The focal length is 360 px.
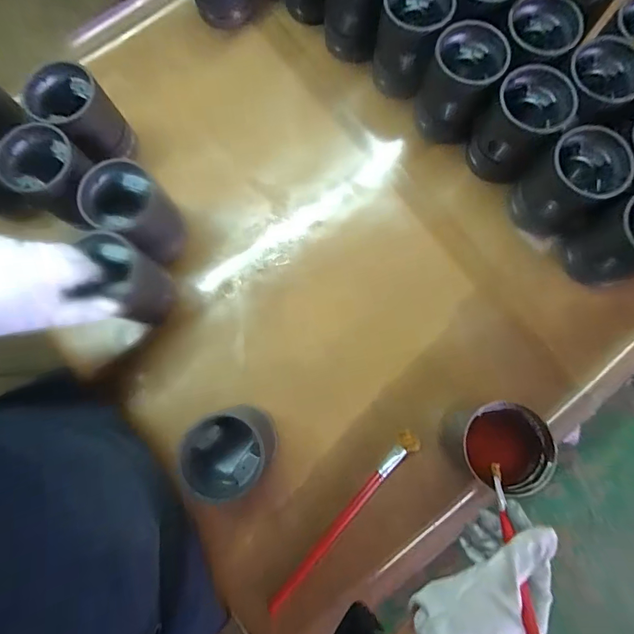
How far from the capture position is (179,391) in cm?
46.9

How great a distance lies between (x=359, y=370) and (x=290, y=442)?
13.5 cm

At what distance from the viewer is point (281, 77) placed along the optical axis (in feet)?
1.869

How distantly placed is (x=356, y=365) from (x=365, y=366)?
0.011 m

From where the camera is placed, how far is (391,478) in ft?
1.531

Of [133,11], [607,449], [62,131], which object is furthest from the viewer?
[607,449]

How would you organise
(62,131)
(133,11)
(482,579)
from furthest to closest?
(133,11) → (62,131) → (482,579)

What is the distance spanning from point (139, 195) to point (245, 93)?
0.252 m

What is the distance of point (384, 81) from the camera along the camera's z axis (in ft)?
1.825

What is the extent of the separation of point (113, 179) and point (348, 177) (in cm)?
31.4

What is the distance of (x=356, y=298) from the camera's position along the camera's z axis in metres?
0.494

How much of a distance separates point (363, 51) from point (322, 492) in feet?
2.135

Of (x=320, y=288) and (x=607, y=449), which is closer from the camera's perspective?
(x=320, y=288)

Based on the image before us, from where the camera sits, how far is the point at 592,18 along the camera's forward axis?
0.516 meters

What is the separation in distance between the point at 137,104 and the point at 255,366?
0.459 m

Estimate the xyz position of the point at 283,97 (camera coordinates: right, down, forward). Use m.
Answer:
(-0.053, -0.347, 0.565)

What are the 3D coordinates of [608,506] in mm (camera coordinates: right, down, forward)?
(1464, 952, 1796)

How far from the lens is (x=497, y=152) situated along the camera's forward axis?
484 mm

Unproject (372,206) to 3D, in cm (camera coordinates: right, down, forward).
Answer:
(8.1, -16.1, 52.1)

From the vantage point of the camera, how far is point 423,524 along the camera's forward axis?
439 millimetres

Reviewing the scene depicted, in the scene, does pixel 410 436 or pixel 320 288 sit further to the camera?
pixel 320 288

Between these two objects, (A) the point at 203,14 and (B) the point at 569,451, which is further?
(B) the point at 569,451

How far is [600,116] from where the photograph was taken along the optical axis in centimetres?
44.8
